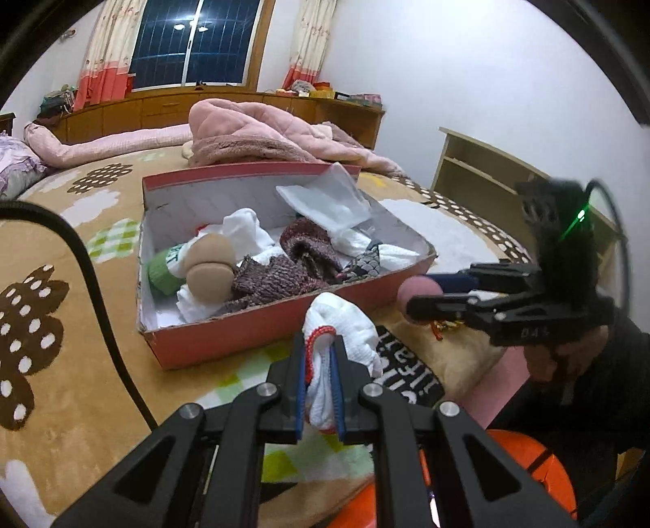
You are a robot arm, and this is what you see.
Prompt: how about the white sock @ column 341, row 325, is it farther than 9.8 centimetres from the camera
Return JSON.
Response: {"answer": true}

Prompt: How far off is point column 187, row 291 from whoever took this picture? Measure in centimetres. No need to be exact. Return JSON.
Response: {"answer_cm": 18}

Prompt: What's the camera depth reading for point column 179, row 368? Measure in centimetres. No need to be exact. Return JSON.
Response: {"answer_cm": 15}

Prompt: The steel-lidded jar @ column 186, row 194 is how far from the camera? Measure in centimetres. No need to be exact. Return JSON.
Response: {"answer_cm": null}

